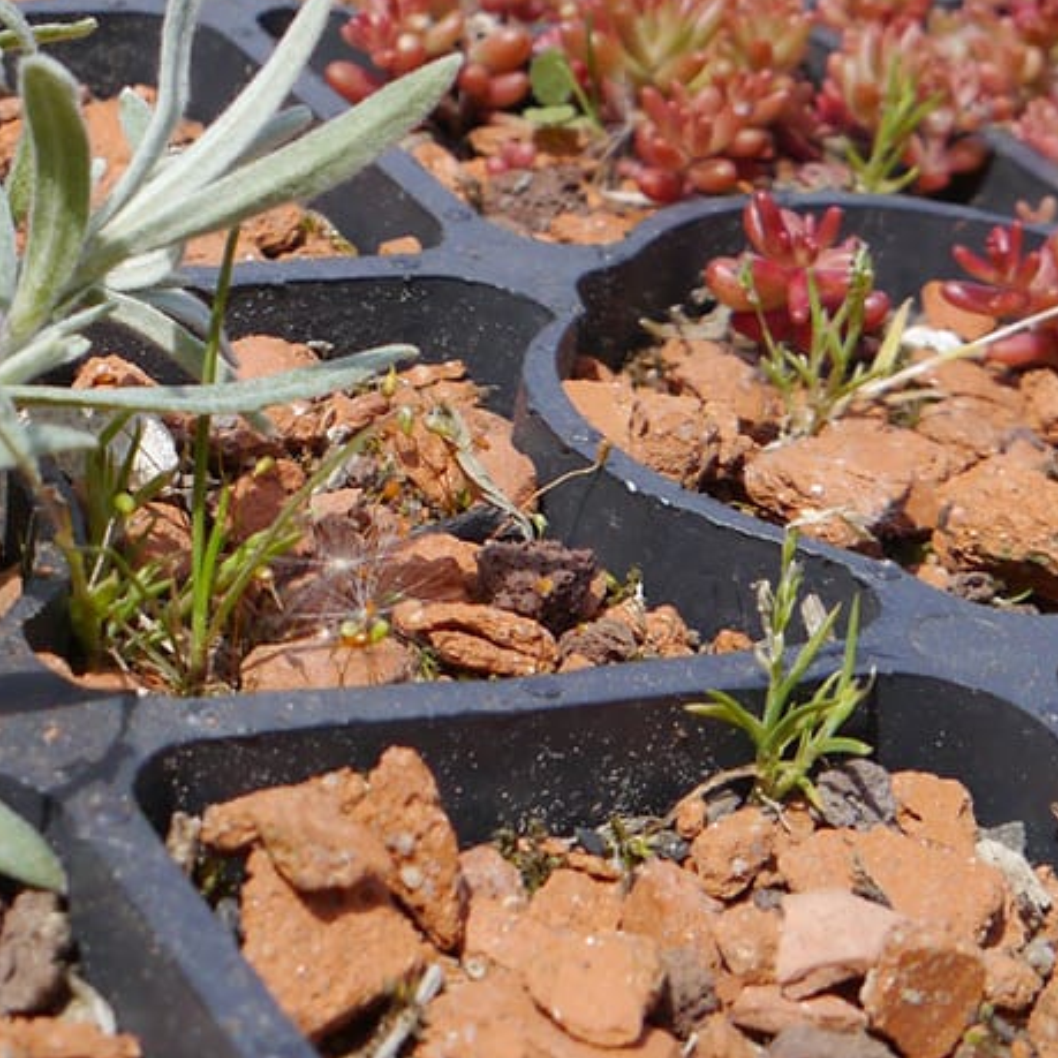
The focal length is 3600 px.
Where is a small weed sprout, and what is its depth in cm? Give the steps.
Position in the image: (787, 697)
Opposite edges: (787, 800), (796, 535)
Size in pixels = √((796 - 787)² + (800 - 535)²) = 265 px
True size ≈ 2.0 cm
Depth = focal length × true size / size in pixels = 3600 × 2.0 / 265 = 27.2 cm
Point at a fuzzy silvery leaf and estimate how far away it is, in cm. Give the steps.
Position in the image: (229, 388)
Opposite edges: (14, 399), (411, 360)
Size in pixels = √((411 - 14)² + (399 - 360)²) = 399 px
True size ≈ 2.8 cm
Depth = focal length × true size / size in pixels = 3600 × 2.8 / 399 = 25.3 cm
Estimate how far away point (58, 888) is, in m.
0.238
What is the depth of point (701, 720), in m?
0.269
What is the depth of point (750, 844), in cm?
26.3
